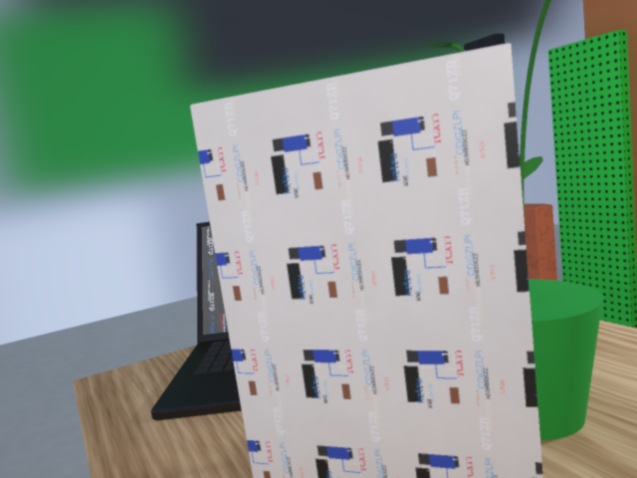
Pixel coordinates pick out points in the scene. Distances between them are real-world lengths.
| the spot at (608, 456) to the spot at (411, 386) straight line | 7.7 inches |
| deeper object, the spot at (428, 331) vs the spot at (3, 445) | the spot at (3, 445) |
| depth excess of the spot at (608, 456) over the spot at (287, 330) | 2.2 inches |
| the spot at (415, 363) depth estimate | 12.4 inches |
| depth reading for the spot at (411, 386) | 12.6 inches |
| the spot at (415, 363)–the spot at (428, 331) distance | 0.9 inches |
